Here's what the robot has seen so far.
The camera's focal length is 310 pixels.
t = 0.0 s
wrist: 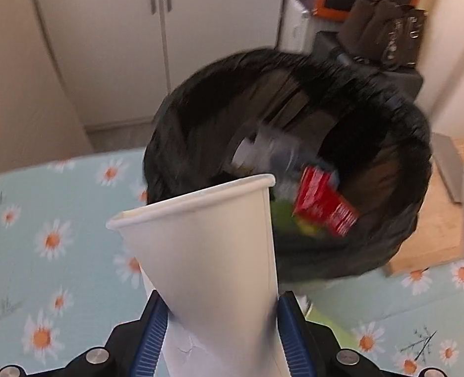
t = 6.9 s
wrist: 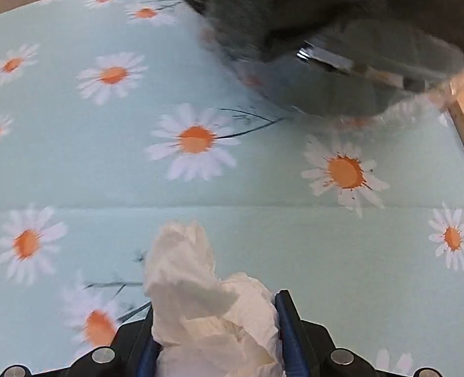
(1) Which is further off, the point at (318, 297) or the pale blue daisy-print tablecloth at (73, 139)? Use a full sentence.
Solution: Between the point at (318, 297) and the pale blue daisy-print tablecloth at (73, 139), the more distant from the lens is the pale blue daisy-print tablecloth at (73, 139).
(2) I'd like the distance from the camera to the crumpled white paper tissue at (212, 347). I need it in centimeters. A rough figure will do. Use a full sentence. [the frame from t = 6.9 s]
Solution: The estimated depth of the crumpled white paper tissue at (212, 347) from the camera is 7 centimetres.
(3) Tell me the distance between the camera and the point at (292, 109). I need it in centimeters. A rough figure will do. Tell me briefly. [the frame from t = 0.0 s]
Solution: The depth of the point at (292, 109) is 38 centimetres.
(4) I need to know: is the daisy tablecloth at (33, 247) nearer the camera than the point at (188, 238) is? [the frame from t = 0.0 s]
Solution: nope
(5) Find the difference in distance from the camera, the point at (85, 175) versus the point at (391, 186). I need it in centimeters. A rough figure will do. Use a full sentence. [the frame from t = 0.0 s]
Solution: From the viewpoint, the point at (85, 175) is farther than the point at (391, 186) by approximately 15 centimetres.
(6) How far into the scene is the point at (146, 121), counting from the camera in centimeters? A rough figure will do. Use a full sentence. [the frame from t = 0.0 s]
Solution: From where the picture was taken, the point at (146, 121) is about 154 centimetres away.
